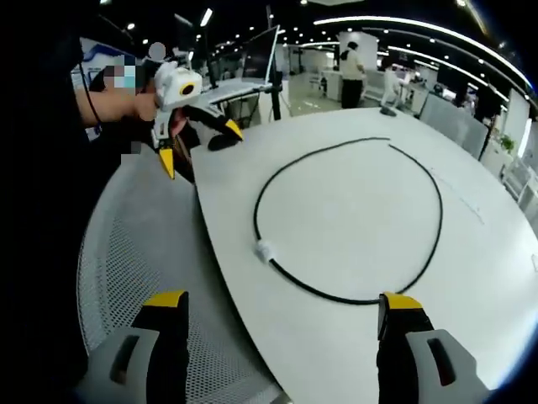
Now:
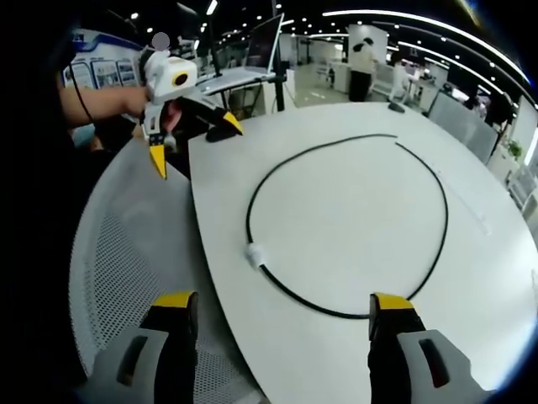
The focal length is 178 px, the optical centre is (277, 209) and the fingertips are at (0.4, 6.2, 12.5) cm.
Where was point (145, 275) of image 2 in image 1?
[156, 271]
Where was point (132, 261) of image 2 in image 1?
[143, 258]
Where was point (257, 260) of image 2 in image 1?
[266, 255]
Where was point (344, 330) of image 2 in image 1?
[351, 316]
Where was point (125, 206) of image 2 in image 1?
[135, 207]
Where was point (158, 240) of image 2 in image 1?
[167, 240]
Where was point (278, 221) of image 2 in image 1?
[284, 219]
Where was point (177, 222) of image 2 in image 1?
[185, 223]
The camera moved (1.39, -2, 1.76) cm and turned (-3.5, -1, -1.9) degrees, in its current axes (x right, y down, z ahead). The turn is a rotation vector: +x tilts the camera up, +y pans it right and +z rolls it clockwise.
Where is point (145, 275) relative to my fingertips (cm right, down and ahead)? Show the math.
Same point in image 1: (156, 271)
Lens distortion: too large to triangulate
Estimated depth ≈ 16.8 cm
Right of the camera ≈ -16.7 cm
Down from the camera ≈ 8.4 cm
From the fingertips = (right, down, depth) − fingertips = (-16.7, 8.4, 16.8) − (0.4, 6.2, 12.5) = (-17.1, 2.2, 4.3) cm
Would closing now pinch that exact spot? no
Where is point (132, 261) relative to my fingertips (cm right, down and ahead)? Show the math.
Same point in image 1: (143, 258)
Lens distortion: too large to triangulate
Estimated depth ≈ 16.2 cm
Right of the camera ≈ -18.4 cm
Down from the camera ≈ 6.6 cm
From the fingertips = (right, down, depth) − fingertips = (-18.4, 6.6, 16.2) − (0.4, 6.2, 12.5) = (-18.8, 0.4, 3.7) cm
Would closing now pinch that exact spot? no
